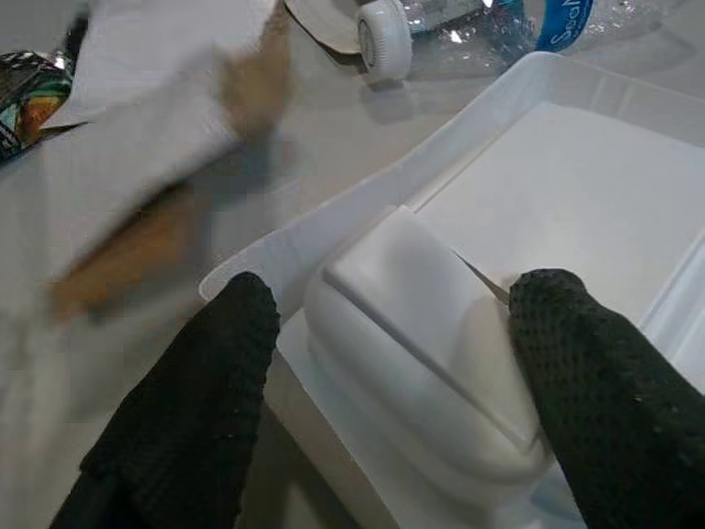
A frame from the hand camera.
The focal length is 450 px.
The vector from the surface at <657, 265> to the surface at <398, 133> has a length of 9.4 centimeters.
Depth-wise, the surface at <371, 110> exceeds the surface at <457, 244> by 5.5 centimeters.
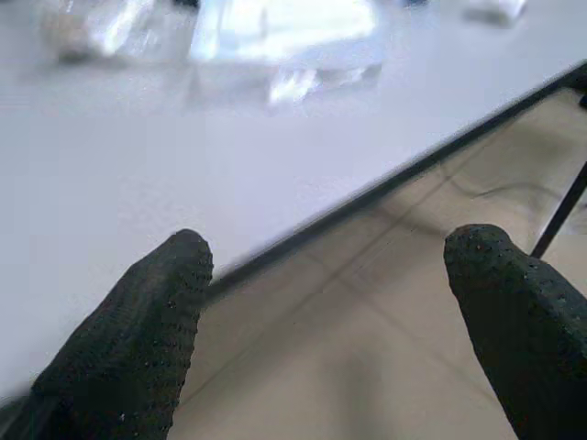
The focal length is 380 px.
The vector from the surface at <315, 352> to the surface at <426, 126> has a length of 71.3 centimeters.
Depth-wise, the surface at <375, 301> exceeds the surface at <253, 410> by 12.4 centimeters.
